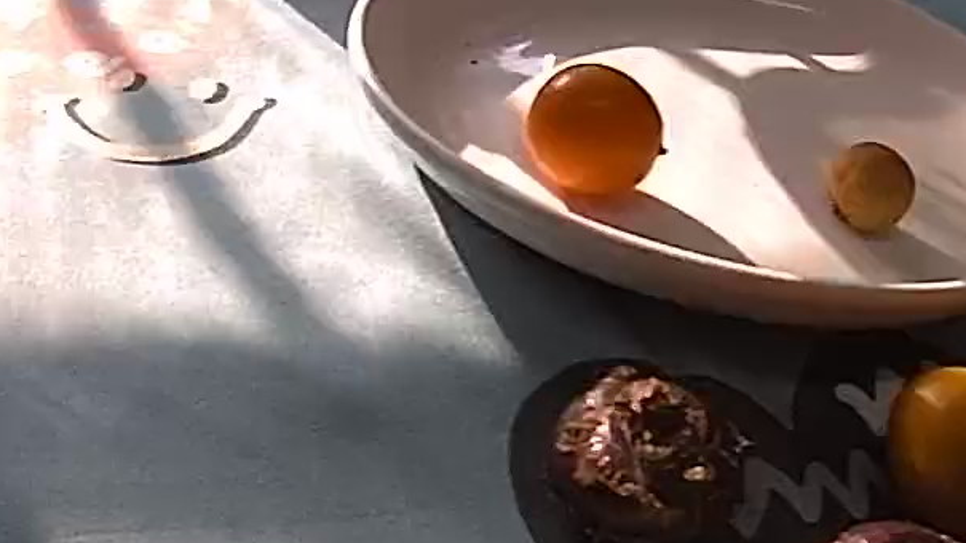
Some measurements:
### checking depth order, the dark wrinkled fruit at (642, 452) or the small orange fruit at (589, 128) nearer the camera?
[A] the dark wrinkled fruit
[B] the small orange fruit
A

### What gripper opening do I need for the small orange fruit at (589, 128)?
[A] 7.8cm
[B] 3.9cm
B

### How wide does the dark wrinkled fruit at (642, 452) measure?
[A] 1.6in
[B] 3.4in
A

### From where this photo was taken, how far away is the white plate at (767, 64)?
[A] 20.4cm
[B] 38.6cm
B

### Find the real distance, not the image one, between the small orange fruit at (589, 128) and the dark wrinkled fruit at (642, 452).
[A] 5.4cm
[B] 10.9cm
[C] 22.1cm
B

